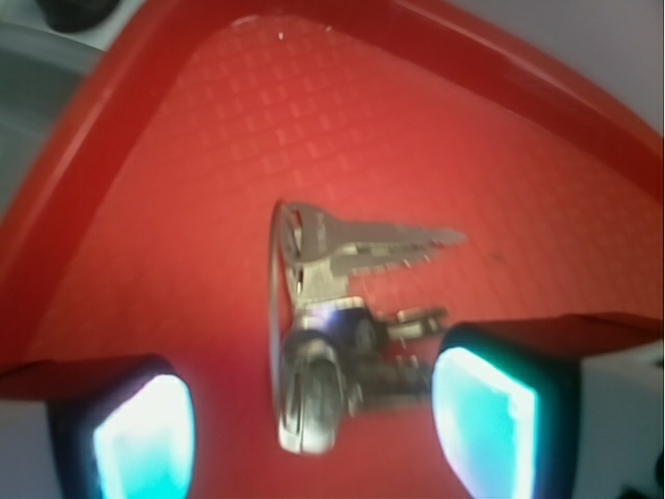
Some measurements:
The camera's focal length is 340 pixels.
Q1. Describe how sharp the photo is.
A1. Somewhat blurry

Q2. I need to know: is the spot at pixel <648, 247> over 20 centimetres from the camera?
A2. No

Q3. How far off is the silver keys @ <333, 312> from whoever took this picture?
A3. 10 centimetres

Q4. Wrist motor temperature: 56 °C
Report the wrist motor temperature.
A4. 56 °C

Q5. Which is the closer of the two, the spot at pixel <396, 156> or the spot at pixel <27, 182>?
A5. The spot at pixel <27, 182>

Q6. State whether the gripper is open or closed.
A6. Open

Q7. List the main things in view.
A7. Keys on a ring, red tray, gripper fingers

